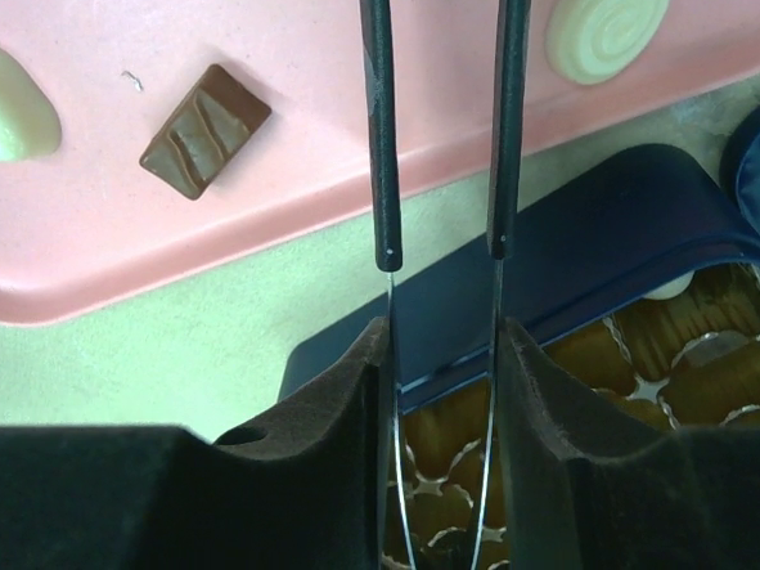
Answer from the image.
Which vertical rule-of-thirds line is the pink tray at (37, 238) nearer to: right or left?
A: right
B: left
B
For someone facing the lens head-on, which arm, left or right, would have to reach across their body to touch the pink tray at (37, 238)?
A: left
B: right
A
